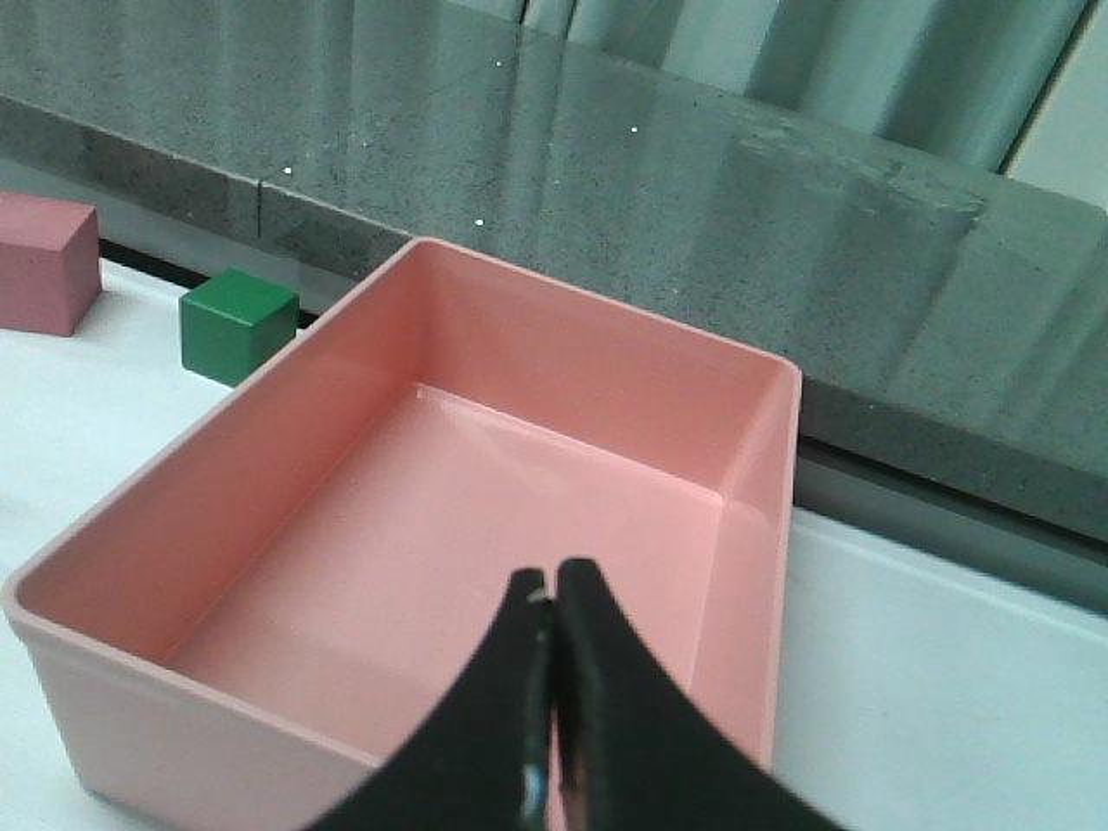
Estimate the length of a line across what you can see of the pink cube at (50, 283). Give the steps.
Actual span ≈ 8.3 cm
Edge pixels: (50, 199), (50, 333)
Span in pixels = 333 - 199 = 134 px
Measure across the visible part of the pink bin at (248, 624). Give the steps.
Actual span ≈ 30.7 cm
Edge pixels: (11, 580), (790, 474)
Span in pixels = √((790 - 11)² + (580 - 474)²) = 786 px
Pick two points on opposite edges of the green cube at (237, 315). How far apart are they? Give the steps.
Actual span ≈ 6.7 cm
Edge pixels: (213, 379), (253, 275)
Span in pixels = √((253 - 213)² + (379 - 275)²) = 111 px
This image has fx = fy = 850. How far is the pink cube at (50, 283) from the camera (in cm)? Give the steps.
Distance = focal length · actual span / span in pixels = 850 · 8.3 / 134 = 52.6 cm
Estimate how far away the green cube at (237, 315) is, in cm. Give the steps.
Distance = focal length · actual span / span in pixels = 850 · 6.7 / 111 = 51.3 cm
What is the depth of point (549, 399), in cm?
52.1
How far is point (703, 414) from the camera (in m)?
0.498
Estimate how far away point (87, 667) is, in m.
0.253
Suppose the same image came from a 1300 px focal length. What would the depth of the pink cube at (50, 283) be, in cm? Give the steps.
Distance = focal length · actual span / span in pixels = 1300 · 8.3 / 134 = 80.5 cm
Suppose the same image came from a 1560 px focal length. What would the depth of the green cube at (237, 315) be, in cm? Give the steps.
Distance = focal length · actual span / span in pixels = 1560 · 6.7 / 111 = 94.2 cm
